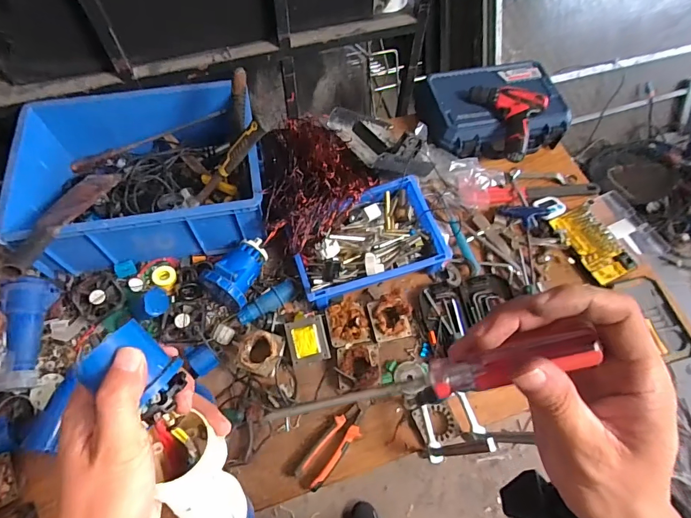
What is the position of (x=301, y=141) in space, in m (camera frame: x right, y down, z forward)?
(-0.090, -0.242, 0.839)

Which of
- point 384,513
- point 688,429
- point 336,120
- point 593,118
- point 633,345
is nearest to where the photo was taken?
point 633,345

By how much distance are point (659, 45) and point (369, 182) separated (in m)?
2.032

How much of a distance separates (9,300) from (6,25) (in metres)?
0.547

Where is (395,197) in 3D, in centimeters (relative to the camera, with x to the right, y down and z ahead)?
(11.4, -13.9, 92.2)

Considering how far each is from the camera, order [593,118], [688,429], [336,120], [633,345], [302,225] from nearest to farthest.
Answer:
1. [633,345]
2. [302,225]
3. [336,120]
4. [688,429]
5. [593,118]

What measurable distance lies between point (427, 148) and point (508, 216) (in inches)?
10.25

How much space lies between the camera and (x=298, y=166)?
0.810 metres

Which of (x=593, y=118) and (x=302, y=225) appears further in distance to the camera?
(x=593, y=118)

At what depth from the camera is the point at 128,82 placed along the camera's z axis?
0.933 metres

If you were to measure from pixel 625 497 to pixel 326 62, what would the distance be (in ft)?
4.642

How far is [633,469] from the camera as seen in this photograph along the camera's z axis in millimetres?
182

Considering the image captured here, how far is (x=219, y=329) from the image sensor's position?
0.821 meters

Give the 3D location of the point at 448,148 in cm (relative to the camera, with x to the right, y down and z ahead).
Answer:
(26.2, -28.0, 103.4)

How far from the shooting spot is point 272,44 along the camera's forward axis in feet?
3.292

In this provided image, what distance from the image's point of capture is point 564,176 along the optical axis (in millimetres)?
1082

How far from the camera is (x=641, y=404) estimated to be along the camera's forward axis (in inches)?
7.20

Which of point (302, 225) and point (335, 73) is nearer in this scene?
point (302, 225)

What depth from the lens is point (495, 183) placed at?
100.3 cm

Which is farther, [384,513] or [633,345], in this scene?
[384,513]

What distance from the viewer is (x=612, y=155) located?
2195 mm

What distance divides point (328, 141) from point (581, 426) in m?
0.729

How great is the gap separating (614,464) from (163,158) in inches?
39.75
